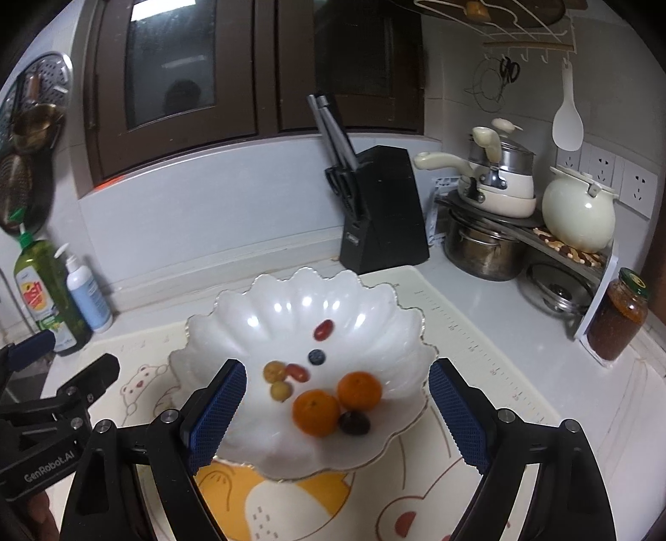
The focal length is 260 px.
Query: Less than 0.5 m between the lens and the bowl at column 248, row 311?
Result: yes
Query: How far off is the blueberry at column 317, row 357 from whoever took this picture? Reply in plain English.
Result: Maybe 0.303 m.
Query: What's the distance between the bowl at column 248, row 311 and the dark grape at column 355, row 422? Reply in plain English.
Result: Around 0.213 m.
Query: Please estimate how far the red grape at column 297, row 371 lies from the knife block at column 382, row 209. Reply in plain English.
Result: Just about 0.285 m.
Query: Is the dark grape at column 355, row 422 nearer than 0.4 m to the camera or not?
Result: yes
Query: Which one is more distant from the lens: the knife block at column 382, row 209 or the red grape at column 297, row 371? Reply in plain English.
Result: The more distant is the knife block.
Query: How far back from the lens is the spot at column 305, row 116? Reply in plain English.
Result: Depth: 0.469 m.
